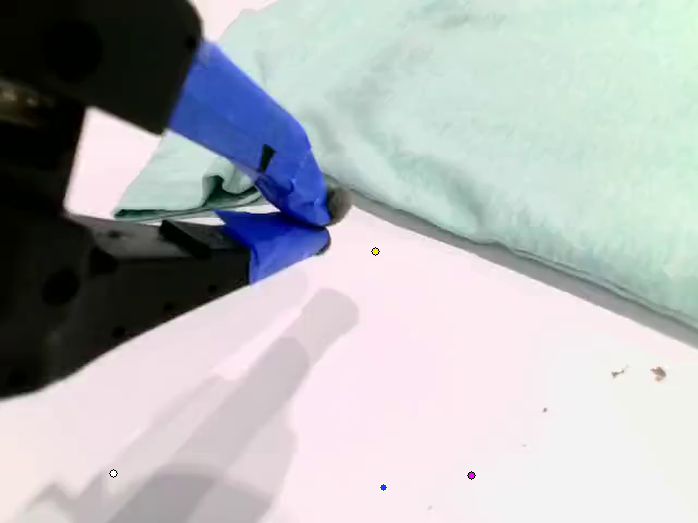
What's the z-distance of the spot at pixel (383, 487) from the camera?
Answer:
The depth is 10.5 centimeters.
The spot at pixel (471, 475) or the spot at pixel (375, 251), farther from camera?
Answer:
Farther: the spot at pixel (375, 251)
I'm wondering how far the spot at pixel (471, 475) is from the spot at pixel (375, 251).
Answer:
roughly 7.7 centimeters
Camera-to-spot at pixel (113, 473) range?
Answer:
About 13.0 centimeters.
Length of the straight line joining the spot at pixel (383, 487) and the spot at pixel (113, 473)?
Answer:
It comes to 7.7 centimeters.
